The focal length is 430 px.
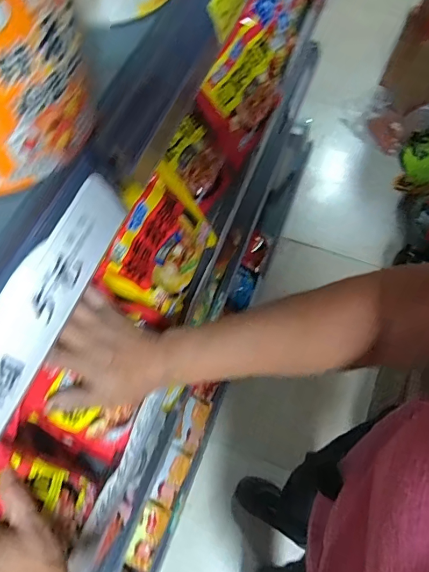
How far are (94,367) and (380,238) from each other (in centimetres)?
163.1

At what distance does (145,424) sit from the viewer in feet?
2.549

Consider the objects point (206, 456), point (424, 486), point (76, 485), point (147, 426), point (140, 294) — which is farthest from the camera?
point (206, 456)

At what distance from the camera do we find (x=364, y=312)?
1.159 ft

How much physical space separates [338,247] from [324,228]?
0.319 feet

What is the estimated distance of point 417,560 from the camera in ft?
0.758

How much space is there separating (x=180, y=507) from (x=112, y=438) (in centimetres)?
78.3

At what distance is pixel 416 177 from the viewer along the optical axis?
1.875 m

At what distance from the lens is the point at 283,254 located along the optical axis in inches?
67.62

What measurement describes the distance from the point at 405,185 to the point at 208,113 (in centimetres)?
156.1

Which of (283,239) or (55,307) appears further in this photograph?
(283,239)

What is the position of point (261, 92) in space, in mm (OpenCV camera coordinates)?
(71, -296, 655)

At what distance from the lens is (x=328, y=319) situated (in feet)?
1.219

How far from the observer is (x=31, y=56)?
0.518ft

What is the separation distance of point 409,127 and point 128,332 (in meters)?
1.914

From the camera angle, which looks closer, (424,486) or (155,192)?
(424,486)

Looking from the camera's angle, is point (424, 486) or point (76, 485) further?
point (76, 485)

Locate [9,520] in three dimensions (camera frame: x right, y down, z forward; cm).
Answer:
(-16.2, 18.5, 33.7)

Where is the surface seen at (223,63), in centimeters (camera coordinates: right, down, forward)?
(1.2, -30.5, 58.4)

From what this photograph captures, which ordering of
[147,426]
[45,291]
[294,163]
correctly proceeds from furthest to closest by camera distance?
[294,163] → [147,426] → [45,291]

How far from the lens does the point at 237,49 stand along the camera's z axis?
0.608 metres

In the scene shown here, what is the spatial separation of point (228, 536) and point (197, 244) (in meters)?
1.069

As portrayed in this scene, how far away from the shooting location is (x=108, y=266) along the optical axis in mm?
455
